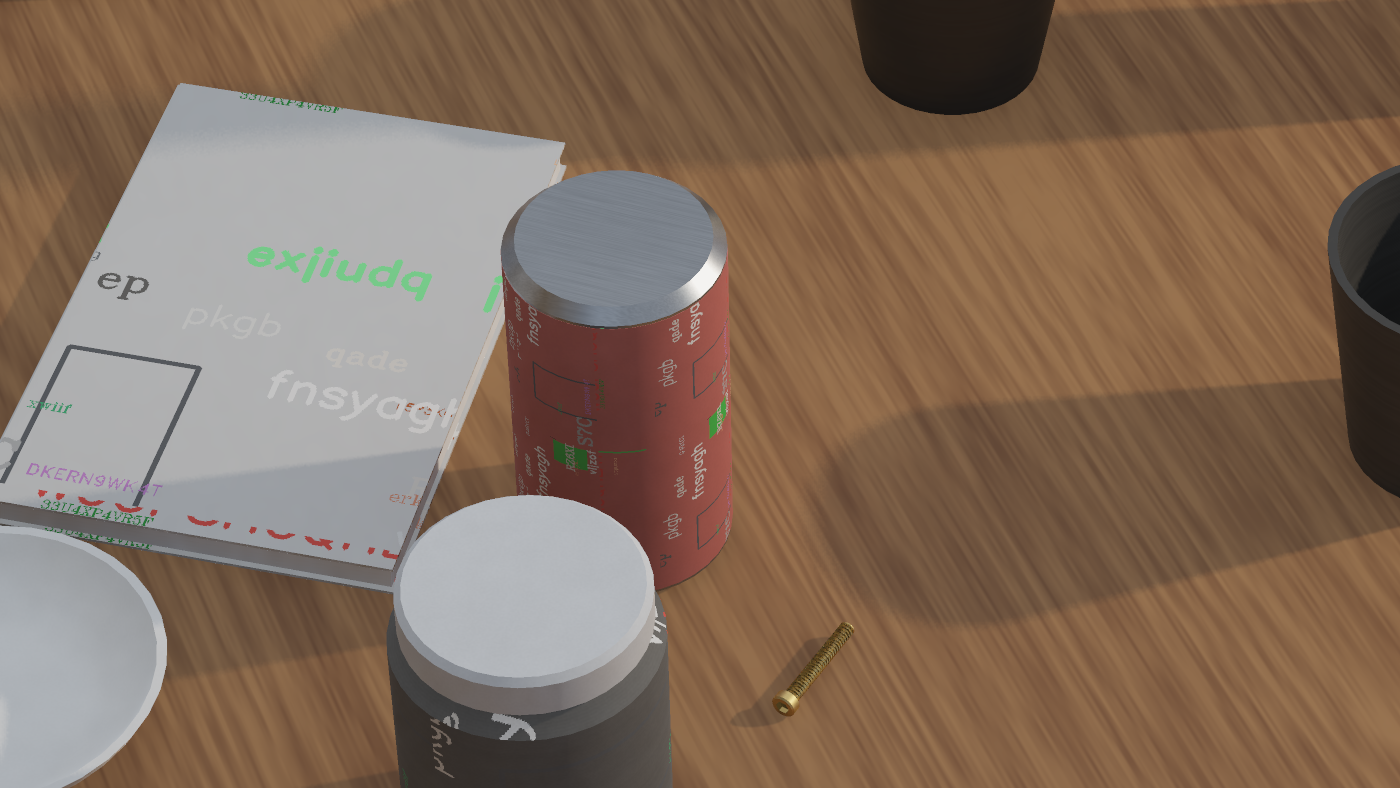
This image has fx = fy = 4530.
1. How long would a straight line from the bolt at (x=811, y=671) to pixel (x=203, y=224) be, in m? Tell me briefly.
Best guess: 0.28 m.
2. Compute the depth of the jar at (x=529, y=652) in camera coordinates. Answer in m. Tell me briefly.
Roughly 1.21 m.
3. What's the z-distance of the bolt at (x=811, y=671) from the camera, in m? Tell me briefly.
Around 1.35 m.
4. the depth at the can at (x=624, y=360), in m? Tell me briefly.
The depth is 1.30 m.
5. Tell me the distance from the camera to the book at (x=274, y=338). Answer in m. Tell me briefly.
The book at (x=274, y=338) sits about 1.44 m away.
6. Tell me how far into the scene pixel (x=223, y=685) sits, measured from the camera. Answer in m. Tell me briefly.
Somewhere near 1.36 m.
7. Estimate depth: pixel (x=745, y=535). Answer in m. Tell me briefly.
Somewhere near 1.40 m.
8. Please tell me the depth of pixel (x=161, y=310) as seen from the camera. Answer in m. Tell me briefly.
About 1.45 m.
